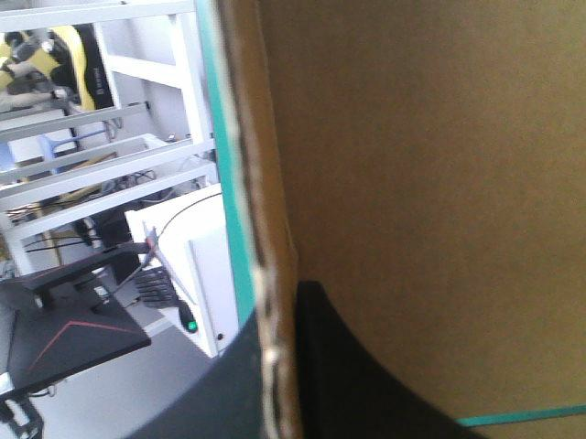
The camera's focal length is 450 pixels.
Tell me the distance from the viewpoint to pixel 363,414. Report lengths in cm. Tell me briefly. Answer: Depth: 6 cm.
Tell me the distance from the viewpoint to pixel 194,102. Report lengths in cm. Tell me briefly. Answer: Depth: 163 cm.
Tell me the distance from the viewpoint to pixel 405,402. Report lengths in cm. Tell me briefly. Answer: Depth: 7 cm.
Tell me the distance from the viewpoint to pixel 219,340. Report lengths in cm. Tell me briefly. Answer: Depth: 142 cm.
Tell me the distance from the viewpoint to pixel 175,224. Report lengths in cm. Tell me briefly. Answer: Depth: 141 cm.
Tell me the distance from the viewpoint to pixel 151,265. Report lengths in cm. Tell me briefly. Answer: Depth: 154 cm.
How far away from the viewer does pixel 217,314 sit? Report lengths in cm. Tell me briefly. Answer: Approximately 138 cm.
